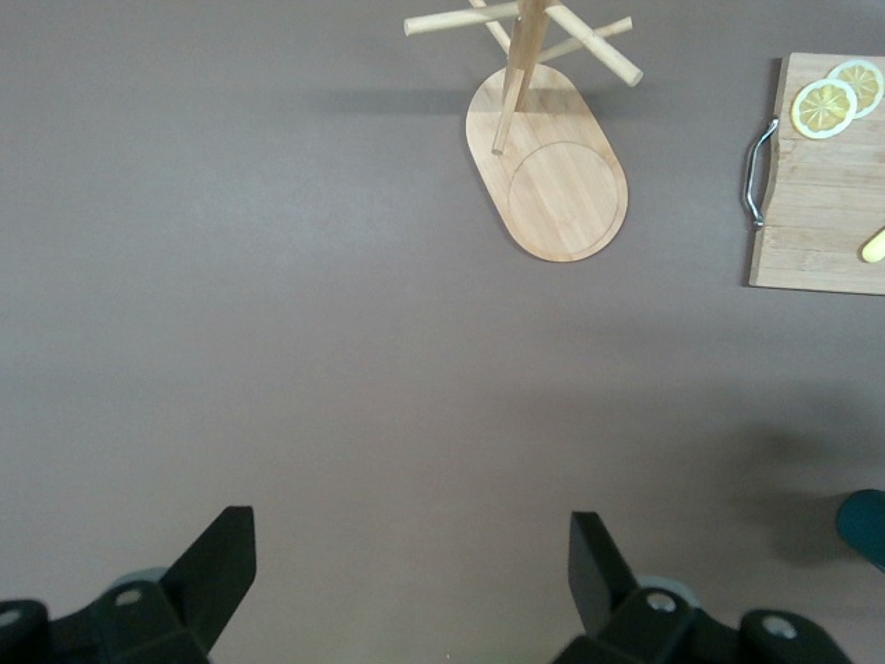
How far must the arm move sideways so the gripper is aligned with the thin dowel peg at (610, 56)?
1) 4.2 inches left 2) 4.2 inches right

2)

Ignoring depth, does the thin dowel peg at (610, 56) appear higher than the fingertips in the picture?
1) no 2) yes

2)

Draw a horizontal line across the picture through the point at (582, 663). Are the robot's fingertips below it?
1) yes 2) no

2)

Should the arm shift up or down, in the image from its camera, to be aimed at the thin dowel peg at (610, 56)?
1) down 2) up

2)

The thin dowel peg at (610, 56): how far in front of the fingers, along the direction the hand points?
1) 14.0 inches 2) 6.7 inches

2)

